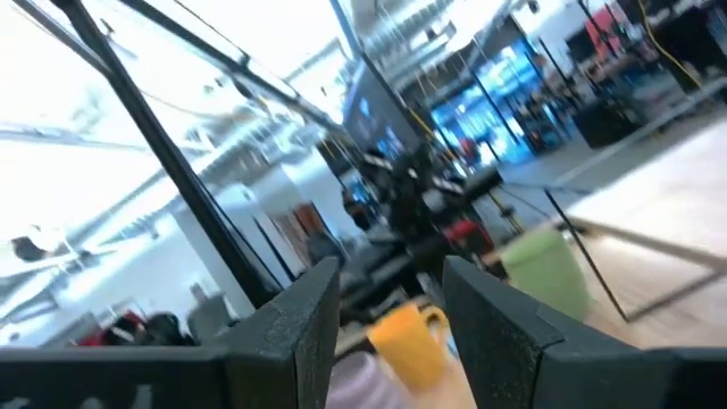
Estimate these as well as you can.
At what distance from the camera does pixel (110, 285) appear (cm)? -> 393.1 centimetres
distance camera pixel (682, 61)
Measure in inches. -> 118.3 inches
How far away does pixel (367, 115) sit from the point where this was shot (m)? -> 2.568 metres
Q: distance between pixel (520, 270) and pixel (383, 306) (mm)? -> 616 millimetres
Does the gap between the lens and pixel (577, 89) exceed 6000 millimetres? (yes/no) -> No
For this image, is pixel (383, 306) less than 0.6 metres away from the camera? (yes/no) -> No
